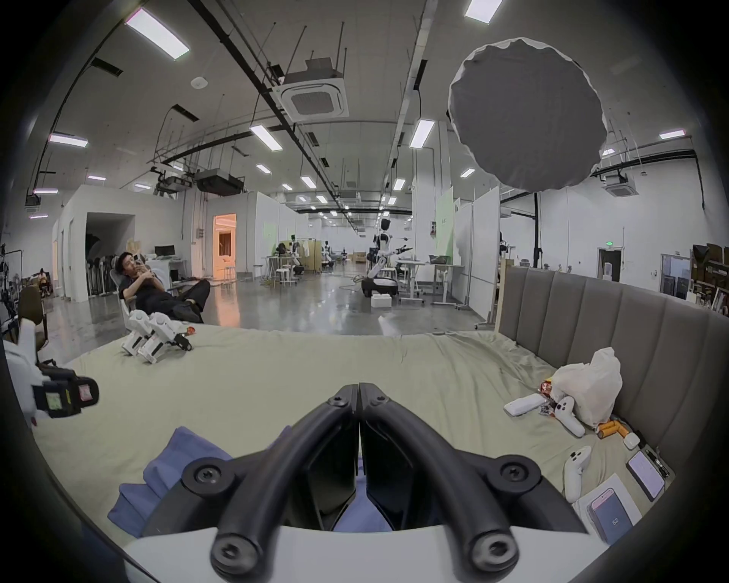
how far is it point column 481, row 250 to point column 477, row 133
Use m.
2.27 m
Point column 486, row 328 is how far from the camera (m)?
2.39 m
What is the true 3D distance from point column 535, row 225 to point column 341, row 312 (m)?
2.75 m
